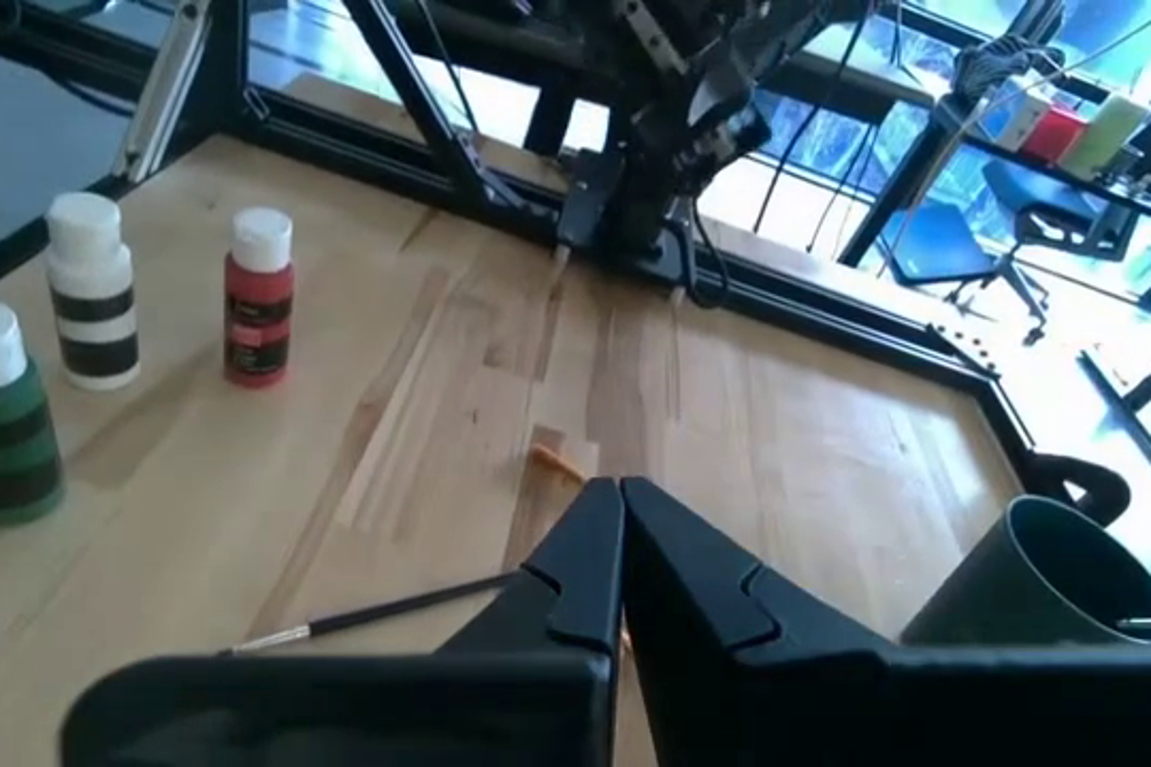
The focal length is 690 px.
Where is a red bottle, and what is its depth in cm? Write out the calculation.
Location: (258, 269)
Edge pixels: (227, 298), (290, 298)
Size in pixels = 290 - 227 = 63 px
Real size ≈ 3.1 cm
Distance from the camera = focal length * real size / size in pixels = 690 * 3.1 / 63 = 34.0 cm
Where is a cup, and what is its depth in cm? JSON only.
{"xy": [1015, 589], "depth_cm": 32.1}
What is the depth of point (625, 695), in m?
0.322
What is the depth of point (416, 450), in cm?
39.1
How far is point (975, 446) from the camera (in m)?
0.584
